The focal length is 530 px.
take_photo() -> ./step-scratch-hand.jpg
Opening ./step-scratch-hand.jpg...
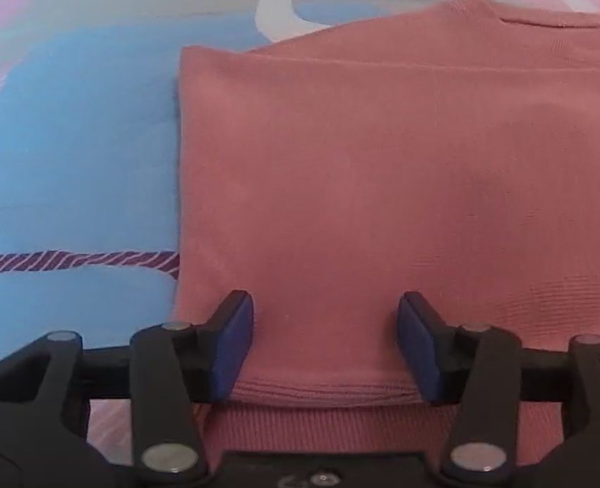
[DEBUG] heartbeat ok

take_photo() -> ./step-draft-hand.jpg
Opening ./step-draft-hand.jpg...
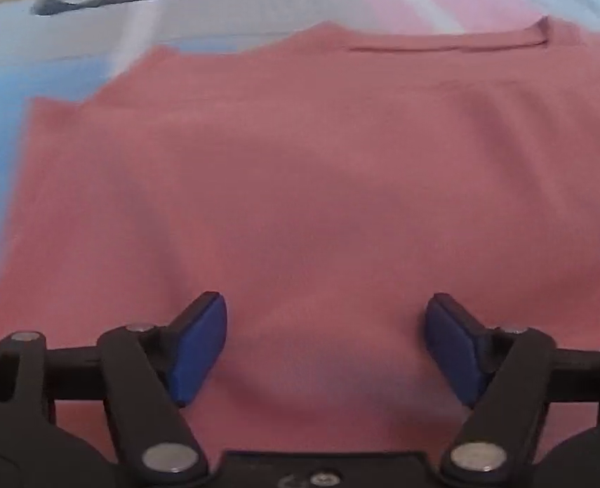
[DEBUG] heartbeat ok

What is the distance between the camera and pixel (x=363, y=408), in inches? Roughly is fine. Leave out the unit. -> 6
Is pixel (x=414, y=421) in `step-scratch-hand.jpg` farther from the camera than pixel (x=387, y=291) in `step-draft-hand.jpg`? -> no
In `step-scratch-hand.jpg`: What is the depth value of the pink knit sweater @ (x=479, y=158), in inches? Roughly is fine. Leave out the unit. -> 8
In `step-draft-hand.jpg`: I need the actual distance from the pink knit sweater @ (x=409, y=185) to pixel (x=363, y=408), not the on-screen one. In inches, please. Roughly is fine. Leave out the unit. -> 4
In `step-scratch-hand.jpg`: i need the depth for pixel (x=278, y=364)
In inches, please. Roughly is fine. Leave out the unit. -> 6
